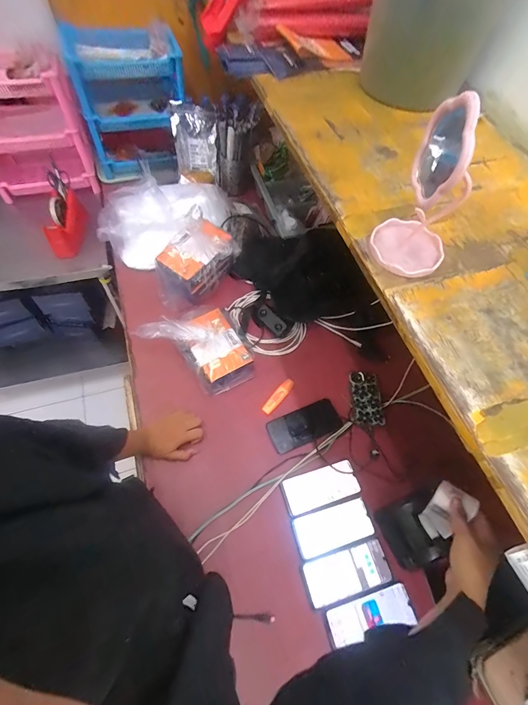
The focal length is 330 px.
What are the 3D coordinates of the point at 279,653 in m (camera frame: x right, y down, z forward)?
(0.025, 0.504, 0.549)

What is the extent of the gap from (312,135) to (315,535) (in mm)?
746

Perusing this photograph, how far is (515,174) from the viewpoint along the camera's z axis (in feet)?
1.838

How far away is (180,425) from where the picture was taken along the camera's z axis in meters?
0.703

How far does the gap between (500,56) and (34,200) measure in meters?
1.374

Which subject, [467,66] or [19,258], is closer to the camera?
[467,66]

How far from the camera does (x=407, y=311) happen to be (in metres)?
0.417

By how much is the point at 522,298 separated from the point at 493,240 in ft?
0.350

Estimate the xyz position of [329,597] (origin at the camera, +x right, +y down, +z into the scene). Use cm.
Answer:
(12.0, 45.0, 60.3)

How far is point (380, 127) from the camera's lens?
602 millimetres

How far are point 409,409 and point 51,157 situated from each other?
1372mm

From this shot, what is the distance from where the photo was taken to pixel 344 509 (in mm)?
681

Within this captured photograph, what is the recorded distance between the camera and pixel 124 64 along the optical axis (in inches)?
36.46

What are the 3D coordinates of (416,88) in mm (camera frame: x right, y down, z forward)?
(308, -535, 663)

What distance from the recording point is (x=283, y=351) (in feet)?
2.856

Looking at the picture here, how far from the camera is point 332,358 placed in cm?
85.4

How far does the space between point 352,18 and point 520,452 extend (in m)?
0.916

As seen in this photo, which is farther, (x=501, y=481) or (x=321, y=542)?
(x=321, y=542)

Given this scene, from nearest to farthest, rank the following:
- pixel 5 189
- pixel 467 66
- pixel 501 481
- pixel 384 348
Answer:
pixel 501 481 < pixel 467 66 < pixel 384 348 < pixel 5 189

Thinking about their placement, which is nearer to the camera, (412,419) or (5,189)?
(412,419)

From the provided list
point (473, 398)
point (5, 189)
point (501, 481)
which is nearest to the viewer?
point (501, 481)

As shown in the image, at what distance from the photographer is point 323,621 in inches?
22.74

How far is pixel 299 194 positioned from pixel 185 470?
897mm
